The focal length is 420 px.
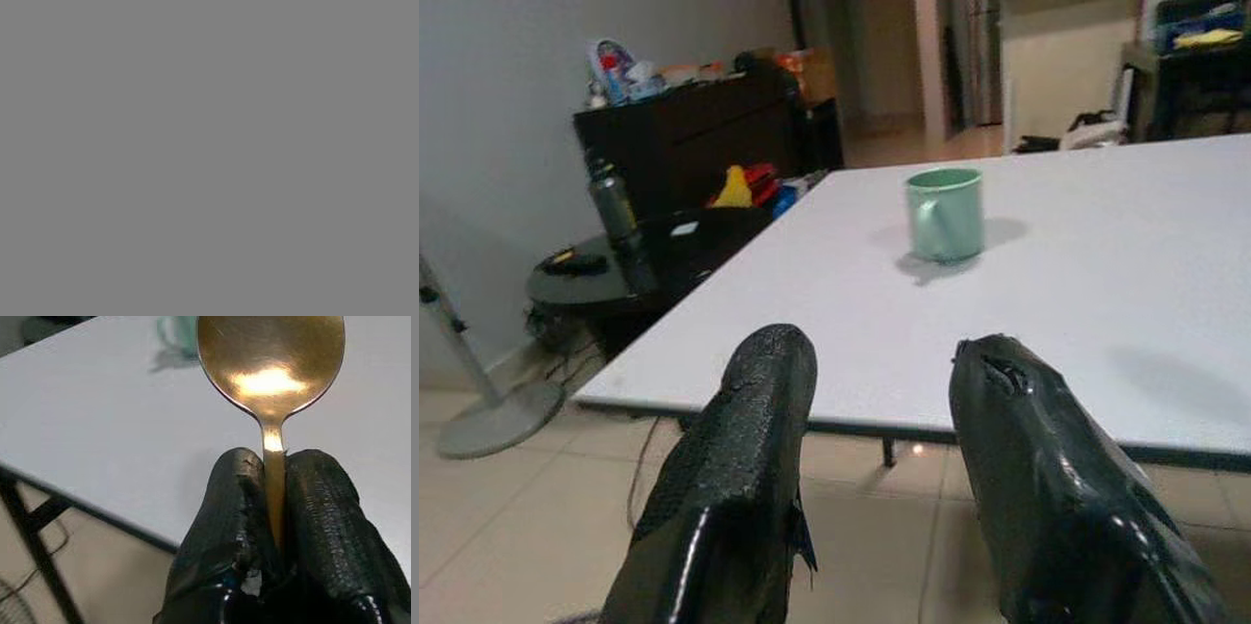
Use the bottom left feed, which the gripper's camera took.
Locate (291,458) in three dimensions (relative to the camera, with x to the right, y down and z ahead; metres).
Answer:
(0.020, -0.003, 0.100)

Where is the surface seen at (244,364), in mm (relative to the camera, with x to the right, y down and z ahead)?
(11, -30, 118)

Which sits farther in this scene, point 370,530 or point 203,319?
point 203,319

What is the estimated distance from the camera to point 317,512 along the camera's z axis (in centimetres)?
7.0

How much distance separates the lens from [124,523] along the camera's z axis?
0.29 m

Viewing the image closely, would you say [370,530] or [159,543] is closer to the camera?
[370,530]

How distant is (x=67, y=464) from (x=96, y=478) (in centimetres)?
3.8

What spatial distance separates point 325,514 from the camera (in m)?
0.07

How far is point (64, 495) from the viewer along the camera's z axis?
1.059 feet

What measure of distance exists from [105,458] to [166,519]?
3.83 inches

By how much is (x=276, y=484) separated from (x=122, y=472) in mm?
252

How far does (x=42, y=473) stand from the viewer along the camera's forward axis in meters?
0.35

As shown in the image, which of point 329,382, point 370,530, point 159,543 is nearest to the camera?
point 370,530

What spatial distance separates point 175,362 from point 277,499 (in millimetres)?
416

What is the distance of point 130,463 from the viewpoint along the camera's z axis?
0.34m

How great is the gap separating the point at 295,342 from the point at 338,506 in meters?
0.06

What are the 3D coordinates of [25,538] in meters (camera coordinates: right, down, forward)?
(-0.252, 0.095, 0.626)

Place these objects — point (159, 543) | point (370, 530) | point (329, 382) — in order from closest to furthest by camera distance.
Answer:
1. point (370, 530)
2. point (329, 382)
3. point (159, 543)

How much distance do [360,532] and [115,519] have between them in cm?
24.2

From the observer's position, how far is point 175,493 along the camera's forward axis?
0.30 m

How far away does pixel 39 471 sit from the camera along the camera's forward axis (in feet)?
1.16

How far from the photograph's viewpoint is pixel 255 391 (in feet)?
0.38
